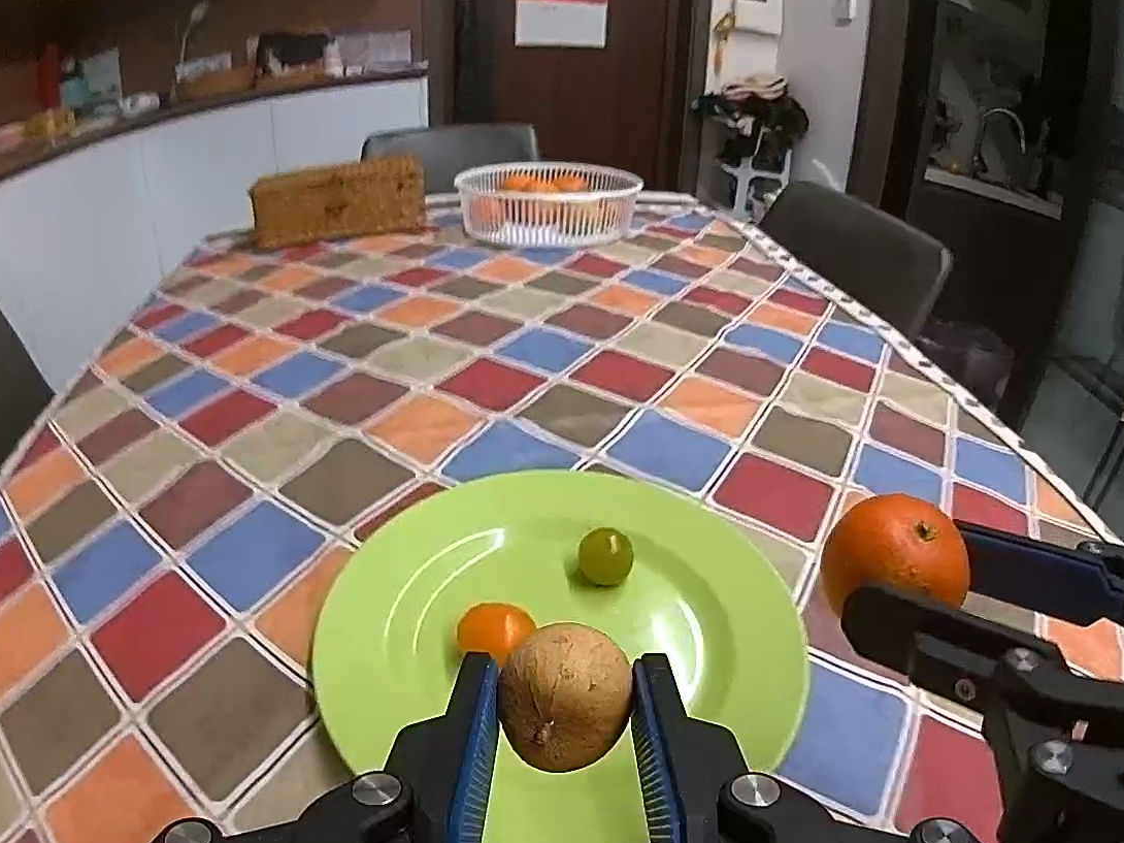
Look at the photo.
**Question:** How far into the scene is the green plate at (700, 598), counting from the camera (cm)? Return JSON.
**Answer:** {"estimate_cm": 30.2}

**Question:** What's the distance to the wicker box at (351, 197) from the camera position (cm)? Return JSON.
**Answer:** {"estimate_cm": 77.3}

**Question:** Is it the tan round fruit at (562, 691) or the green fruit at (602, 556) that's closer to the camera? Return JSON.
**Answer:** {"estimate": "tan round fruit"}

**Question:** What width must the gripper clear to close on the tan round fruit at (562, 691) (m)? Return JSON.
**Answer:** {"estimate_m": 0.022}

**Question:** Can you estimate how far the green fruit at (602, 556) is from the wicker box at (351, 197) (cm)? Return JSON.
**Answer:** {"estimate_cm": 72.9}

